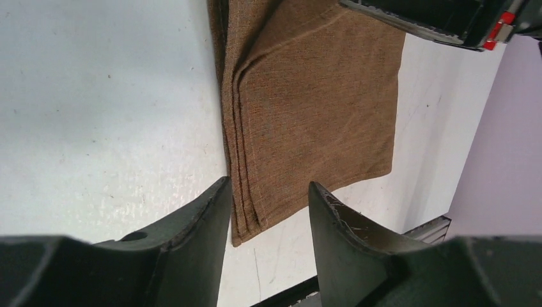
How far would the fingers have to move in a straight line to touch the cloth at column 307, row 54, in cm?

13.9 cm

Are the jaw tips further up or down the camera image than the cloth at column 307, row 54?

down

